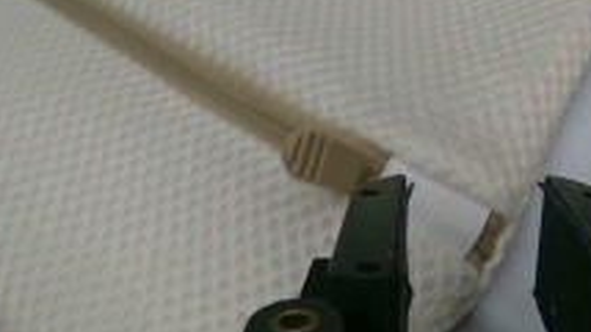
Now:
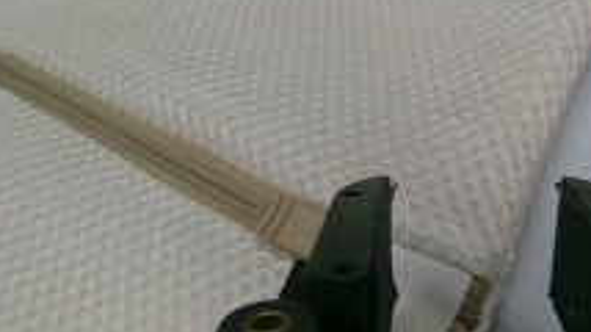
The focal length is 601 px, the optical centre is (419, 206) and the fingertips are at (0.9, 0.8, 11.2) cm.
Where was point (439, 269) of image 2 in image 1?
[460, 202]
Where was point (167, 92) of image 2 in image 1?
[203, 16]
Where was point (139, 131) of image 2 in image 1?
[172, 50]
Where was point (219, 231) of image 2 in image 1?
[249, 149]
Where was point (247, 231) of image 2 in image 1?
[275, 151]
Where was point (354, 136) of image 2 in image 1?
[386, 74]
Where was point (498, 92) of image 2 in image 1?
[525, 48]
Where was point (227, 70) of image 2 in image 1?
[264, 1]
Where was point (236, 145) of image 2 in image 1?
[270, 71]
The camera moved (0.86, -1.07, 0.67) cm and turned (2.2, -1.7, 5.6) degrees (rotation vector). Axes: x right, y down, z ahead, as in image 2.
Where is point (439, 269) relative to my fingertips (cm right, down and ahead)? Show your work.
Same point in image 1: (460, 202)
Lens distortion: small
Corrected for the turn = (460, 202) rotated by (-2.2, 1.7, -5.6) degrees = (478, 220)
Parallax in y = 220 − 269 = -49 px
Pixels from centre = 220 − 206 = 14 px
Depth = (focal length × move down − pixels from centre × move ahead) ÷ parallax = (601 × (-1.07) − 14 × 0.67) ÷ (-49) = (-643.07 − 9.38) ÷ (-49) = -652.45 ÷ (-49) = 13.3 cm
Right of the camera = (x − centre x) × depth ÷ focal length = (439 − 419) × 13.3 ÷ 601 = 0.4 cm
Down from the camera = (y − centre y) × depth ÷ focal length = (269 − 206) × 13.3 ÷ 601 = 1.4 cm
From the fingertips = (right, down, depth) − fingertips = (0.4, 1.4, 13.3) − (0.9, 0.8, 11.2) = (-0.5, 0.6, 2.1) cm
Between the fingers? no
